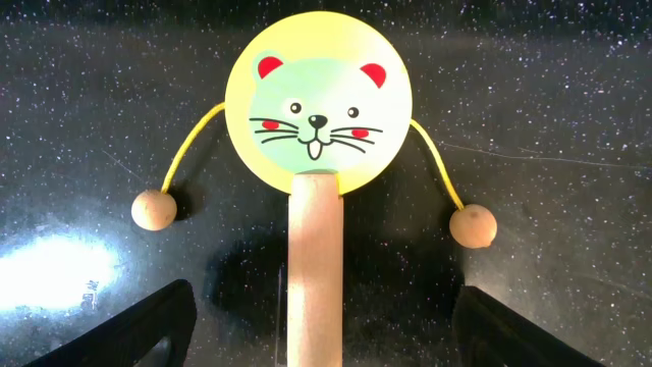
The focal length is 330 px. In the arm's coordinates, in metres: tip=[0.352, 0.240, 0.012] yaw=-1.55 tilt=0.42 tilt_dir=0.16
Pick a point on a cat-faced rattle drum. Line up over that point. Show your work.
Cat-faced rattle drum: at (319, 102)
Where the gripper would land: (325, 289)
Error right in the picture ≈ -0.002 m
Error up in the picture ≈ 0.052 m
Picture right, in the arm's axes = (cos(yaw), sin(yaw)) = (cos(-1.55), sin(-1.55)) = (0.021, -1.000)
Picture up, in the arm's axes = (-sin(yaw), cos(yaw)) = (1.000, 0.021)
Move = error right × picture right + error up × picture up = -0.002 × (0.021, -1.000) + 0.052 × (1.000, 0.021) = (0.052, 0.003) m
Target = tip + move = (0.352, 0.240) + (0.052, 0.003) = (0.404, 0.243) m
Distance to move = √(0.052² + 0.003²) = 0.052 m
Lined up before the move (within 0.02 m)? 0.052 ≥ 0.02, so no
